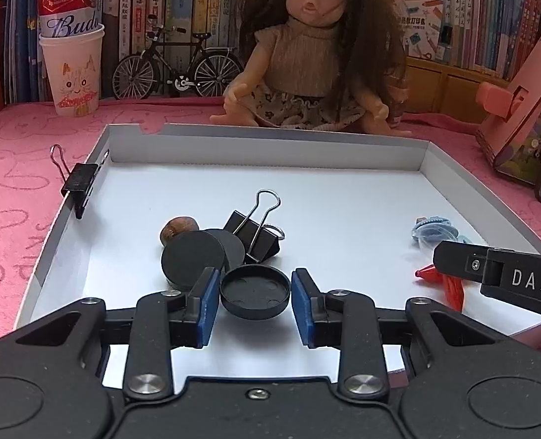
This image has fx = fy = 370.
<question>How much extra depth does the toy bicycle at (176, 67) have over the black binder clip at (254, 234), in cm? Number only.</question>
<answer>22.2</answer>
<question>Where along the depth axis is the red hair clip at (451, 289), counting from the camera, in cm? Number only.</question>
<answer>19.9</answer>
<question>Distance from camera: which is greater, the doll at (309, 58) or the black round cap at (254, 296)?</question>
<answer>doll</answer>
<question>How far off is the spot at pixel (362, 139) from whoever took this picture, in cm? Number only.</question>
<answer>32.5</answer>
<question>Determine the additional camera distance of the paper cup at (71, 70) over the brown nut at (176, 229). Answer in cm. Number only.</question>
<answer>13.0</answer>
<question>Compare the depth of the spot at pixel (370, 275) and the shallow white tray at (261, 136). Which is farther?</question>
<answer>shallow white tray at (261, 136)</answer>
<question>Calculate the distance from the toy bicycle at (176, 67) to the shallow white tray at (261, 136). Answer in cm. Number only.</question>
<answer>21.2</answer>
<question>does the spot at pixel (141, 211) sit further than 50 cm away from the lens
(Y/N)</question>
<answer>N</answer>
